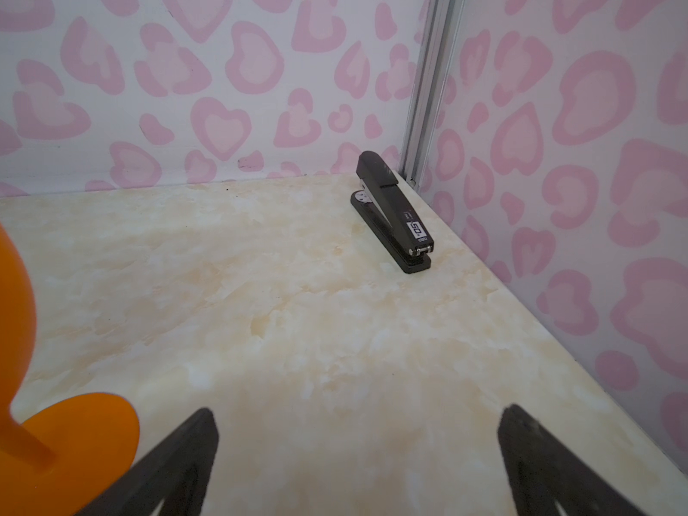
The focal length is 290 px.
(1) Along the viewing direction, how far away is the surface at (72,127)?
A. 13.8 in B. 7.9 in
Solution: A
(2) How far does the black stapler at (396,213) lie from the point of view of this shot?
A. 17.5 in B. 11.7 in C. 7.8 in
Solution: B
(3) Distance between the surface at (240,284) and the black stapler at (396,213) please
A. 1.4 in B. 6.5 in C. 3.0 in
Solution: B
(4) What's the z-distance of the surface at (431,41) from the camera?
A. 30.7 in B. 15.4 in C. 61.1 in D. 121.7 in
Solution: B
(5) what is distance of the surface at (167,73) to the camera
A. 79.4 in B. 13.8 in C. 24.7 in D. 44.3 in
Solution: B
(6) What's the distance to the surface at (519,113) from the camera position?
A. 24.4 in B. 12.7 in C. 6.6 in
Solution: B
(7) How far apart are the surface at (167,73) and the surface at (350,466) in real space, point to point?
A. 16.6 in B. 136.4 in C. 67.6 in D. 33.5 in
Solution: A
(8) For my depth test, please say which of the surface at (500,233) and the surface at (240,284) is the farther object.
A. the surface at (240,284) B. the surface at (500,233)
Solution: B
